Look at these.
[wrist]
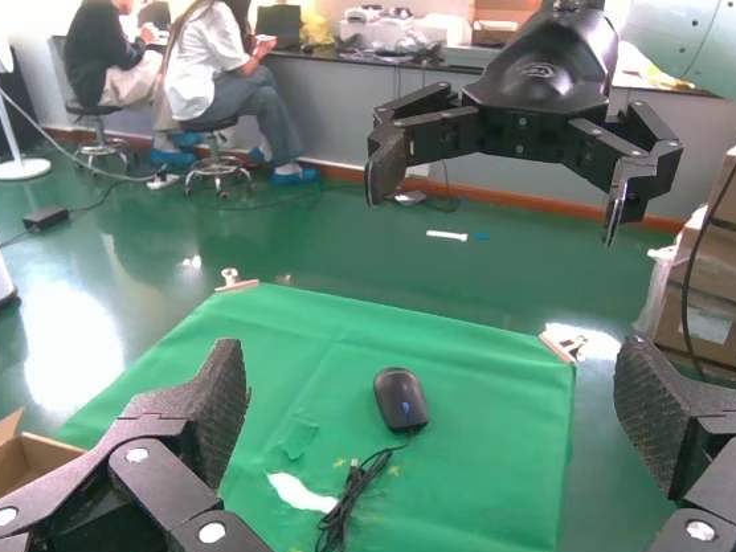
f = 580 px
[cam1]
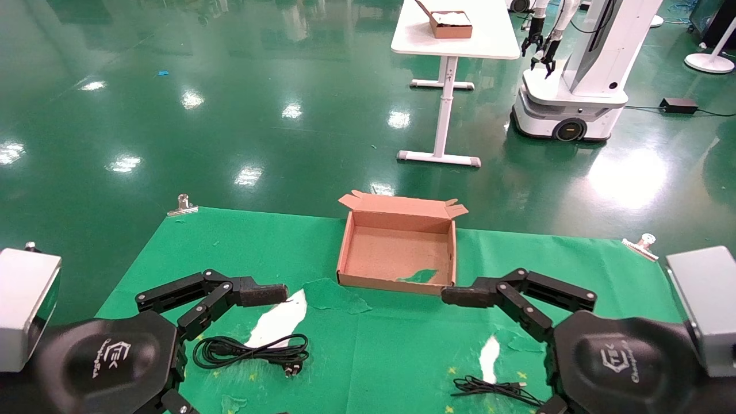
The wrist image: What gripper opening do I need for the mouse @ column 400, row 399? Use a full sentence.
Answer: Side to side, the width of the mouse @ column 400, row 399 is about 5.8 cm.
